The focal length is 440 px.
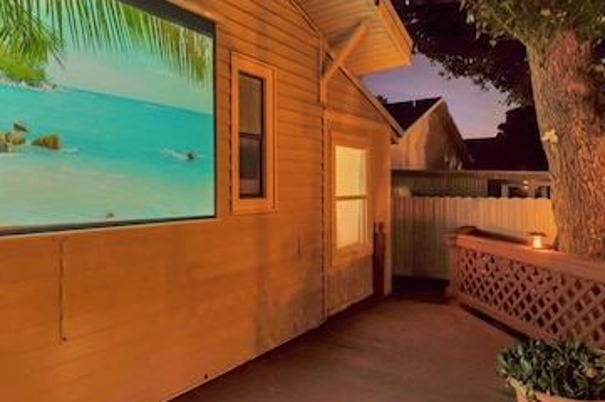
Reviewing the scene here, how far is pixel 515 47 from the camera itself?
9600 millimetres

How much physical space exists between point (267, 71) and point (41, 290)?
3.00 m

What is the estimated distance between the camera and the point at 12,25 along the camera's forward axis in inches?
86.5

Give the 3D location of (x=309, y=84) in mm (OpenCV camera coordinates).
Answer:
(27, -1413, 5255)

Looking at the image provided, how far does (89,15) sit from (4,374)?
223 centimetres

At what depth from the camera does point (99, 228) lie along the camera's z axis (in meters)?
2.73

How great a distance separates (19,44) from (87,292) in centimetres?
157

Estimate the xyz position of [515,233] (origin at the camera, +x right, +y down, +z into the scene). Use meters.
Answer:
(3.58, 0.54, 8.28)

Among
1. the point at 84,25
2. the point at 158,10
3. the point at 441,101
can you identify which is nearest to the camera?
the point at 84,25

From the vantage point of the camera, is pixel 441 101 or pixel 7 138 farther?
pixel 441 101

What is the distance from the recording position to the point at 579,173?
17.4 feet

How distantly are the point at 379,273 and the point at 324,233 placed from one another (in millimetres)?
1959

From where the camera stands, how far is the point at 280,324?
4.80m

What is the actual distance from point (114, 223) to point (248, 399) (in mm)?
1801

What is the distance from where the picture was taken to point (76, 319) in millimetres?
2614

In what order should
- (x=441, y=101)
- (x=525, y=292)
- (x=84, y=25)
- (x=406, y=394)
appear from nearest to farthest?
(x=84, y=25) → (x=406, y=394) → (x=525, y=292) → (x=441, y=101)

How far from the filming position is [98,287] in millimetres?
2758

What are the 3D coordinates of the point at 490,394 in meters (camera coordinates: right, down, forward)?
(1.47, 1.56, 3.90)

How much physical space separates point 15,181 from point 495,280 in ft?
19.7

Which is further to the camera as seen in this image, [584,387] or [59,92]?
[584,387]

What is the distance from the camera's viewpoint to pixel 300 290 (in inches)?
205

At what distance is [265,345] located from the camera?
454cm

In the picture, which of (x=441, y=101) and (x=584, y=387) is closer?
(x=584, y=387)
